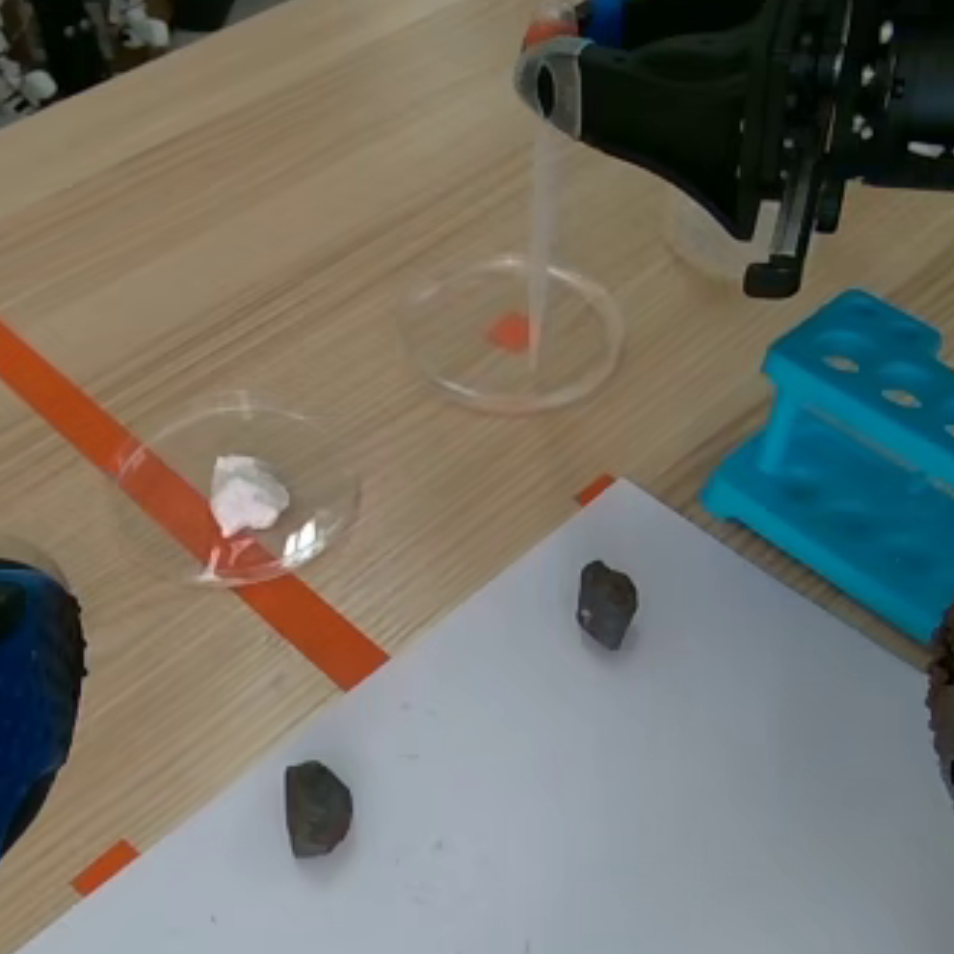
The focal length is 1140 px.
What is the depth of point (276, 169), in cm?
55.6
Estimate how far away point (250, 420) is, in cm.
44.7
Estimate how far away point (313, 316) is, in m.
0.486
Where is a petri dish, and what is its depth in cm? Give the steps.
Pixel: (169, 530)
Endpoints: (122, 490), (359, 490)
Size in pixels = 359 - 122 = 237 px
Physical size ~ 8.9 cm
Distance from the camera = focal length * physical size / size in pixels = 1140 * 8.9 / 237 = 42.8 cm
